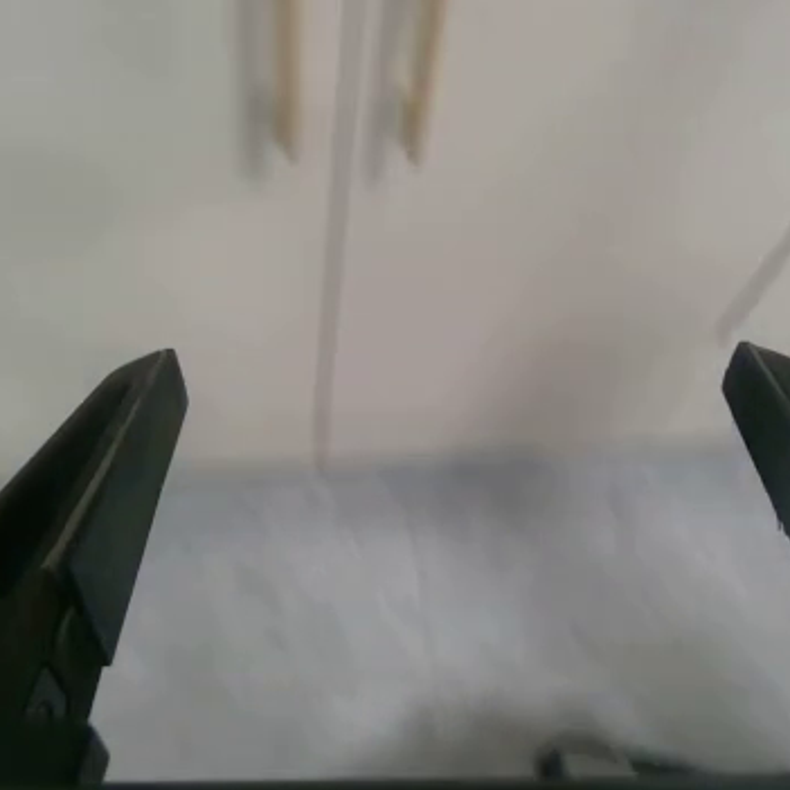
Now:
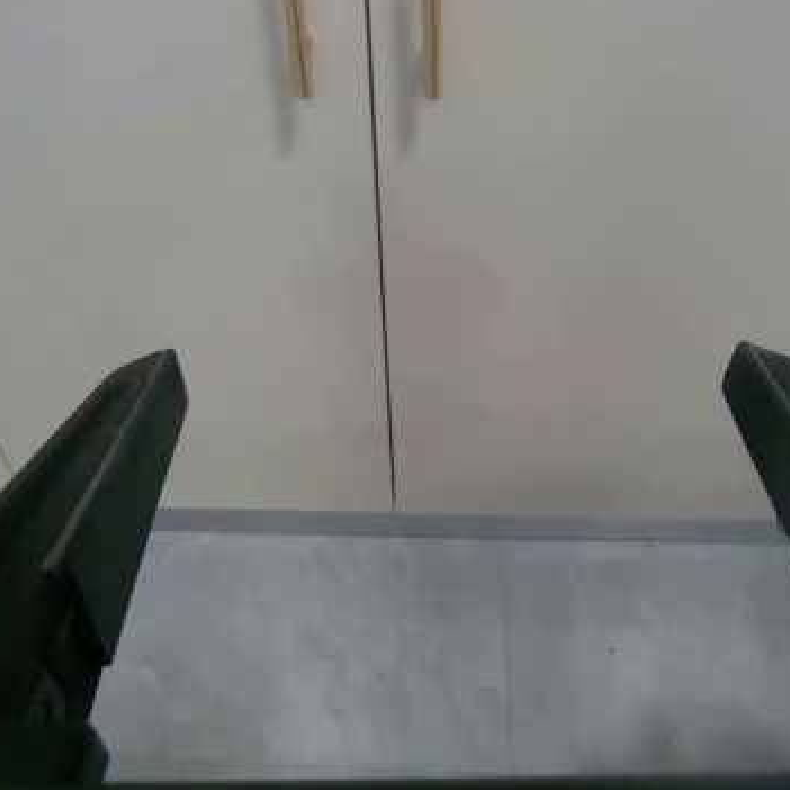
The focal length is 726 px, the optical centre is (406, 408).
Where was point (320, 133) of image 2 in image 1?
[293, 163]
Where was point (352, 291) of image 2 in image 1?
[304, 292]
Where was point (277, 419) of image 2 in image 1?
[216, 396]
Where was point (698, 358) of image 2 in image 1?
[596, 338]
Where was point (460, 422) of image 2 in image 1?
[387, 390]
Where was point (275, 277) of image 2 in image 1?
[230, 282]
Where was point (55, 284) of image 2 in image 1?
out of view
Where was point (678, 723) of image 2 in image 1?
[557, 616]
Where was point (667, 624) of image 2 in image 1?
[545, 534]
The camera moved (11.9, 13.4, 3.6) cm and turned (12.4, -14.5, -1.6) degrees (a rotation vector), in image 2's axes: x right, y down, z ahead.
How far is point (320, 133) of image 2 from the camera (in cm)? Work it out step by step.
Same point in image 1: (293, 163)
Lens distortion: small
With the camera's turn undone = (293, 163) rotated by (-12.4, 14.5, 1.6) degrees = (484, 330)
Disparity in y = 330 - 133 = 197 px
Pixels from centre = 330 - 408 = -78 px
Depth = (focal length * move down - pixels from centre * move ahead) / disparity = (726 * 13.4 - (-78) * 3.6) / 197 = (9728.4 - (-280.8)) / 197 = 10009.2 / 197 = 50.8 cm
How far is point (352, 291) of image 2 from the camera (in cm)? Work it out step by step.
Same point in image 1: (304, 292)
Lens distortion: small
With the camera's turn undone = (304, 292) rotated by (-12.4, 14.5, 1.6) degrees = (491, 451)
Disparity in y = 451 - 291 = 160 px
Pixels from centre = 451 - 408 = 43 px
Depth = (focal length * move down - pixels from centre * move ahead) / disparity = (726 * 13.4 - 43 * 3.6) / 160 = (9728.4 - 154.8) / 160 = 9573.6 / 160 = 59.8 cm
